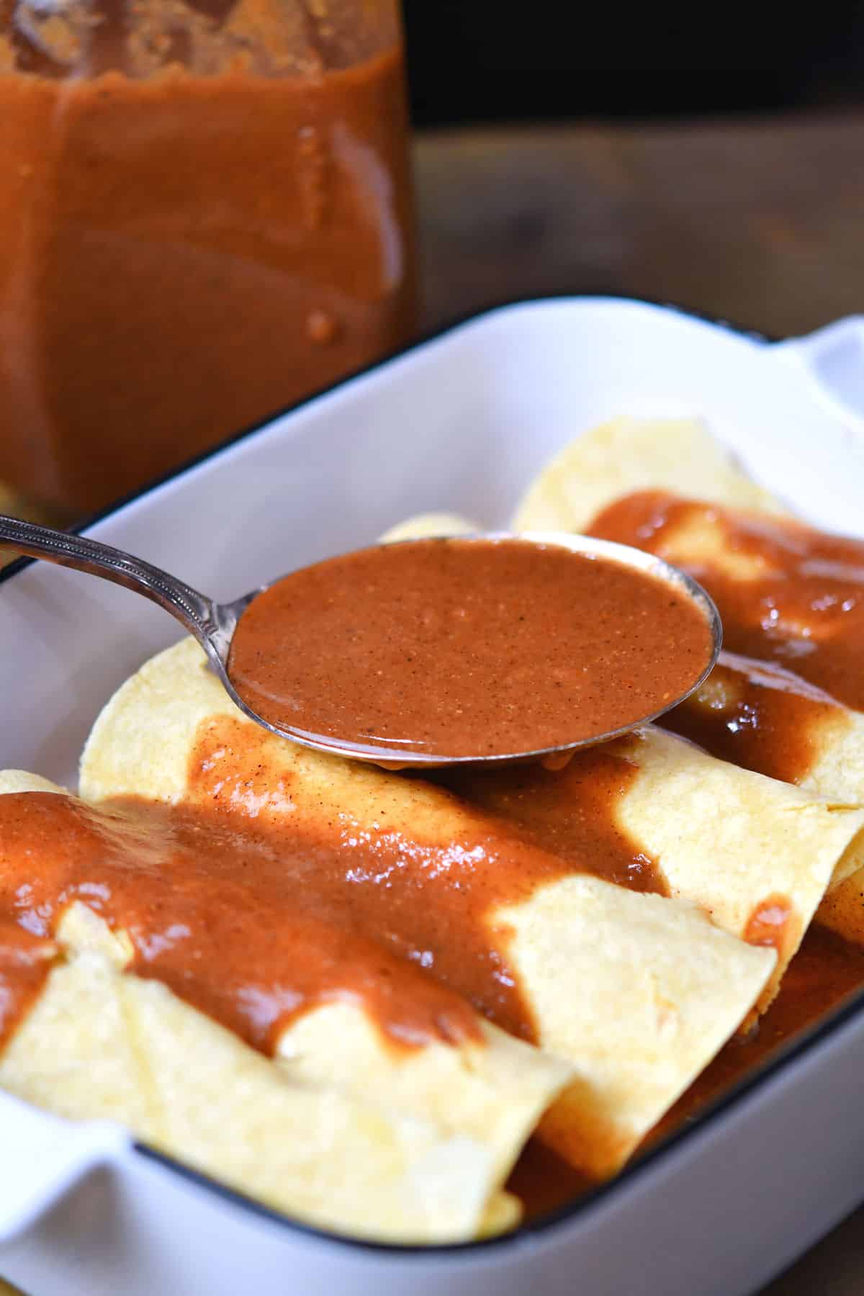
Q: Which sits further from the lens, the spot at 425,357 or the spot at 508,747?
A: the spot at 425,357
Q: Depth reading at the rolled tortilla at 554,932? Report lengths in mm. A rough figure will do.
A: 355 mm
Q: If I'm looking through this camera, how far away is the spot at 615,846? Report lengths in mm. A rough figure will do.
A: 382 mm
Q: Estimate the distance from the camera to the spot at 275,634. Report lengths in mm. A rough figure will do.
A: 404 mm
